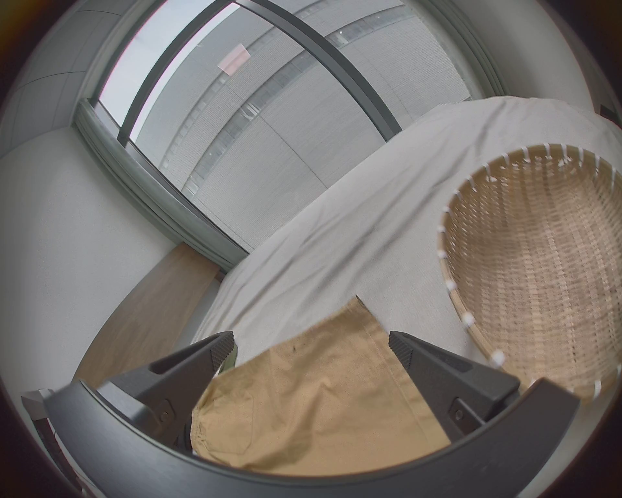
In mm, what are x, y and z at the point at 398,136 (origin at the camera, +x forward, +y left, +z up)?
(714, -464, 586)

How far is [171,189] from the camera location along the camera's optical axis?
3.390 ft

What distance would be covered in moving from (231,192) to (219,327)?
910 millimetres

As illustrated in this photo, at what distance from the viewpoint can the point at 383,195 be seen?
436 millimetres

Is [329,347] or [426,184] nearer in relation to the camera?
[329,347]

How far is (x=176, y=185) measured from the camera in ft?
3.520

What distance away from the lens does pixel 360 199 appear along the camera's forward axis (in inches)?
20.62

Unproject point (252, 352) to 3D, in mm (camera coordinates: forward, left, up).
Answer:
(369, 145, -259)

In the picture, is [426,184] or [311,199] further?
[311,199]

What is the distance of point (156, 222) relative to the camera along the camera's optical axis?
106.1 centimetres

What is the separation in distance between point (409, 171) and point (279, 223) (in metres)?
0.948

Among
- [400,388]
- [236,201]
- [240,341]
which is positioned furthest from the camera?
[236,201]

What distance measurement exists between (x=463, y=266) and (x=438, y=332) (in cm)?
8.0

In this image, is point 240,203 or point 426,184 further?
point 240,203

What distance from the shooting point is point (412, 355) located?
0.065 m

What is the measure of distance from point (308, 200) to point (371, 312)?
99.9cm

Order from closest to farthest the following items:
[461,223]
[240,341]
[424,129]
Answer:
[461,223], [240,341], [424,129]

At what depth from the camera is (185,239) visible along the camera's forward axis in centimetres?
112.7

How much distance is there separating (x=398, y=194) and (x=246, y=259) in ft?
3.456

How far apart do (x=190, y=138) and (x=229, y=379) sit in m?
1.420

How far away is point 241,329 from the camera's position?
1.584ft

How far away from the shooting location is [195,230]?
1.091 m

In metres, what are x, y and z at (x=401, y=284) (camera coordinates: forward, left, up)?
(0.227, -0.136, -0.052)
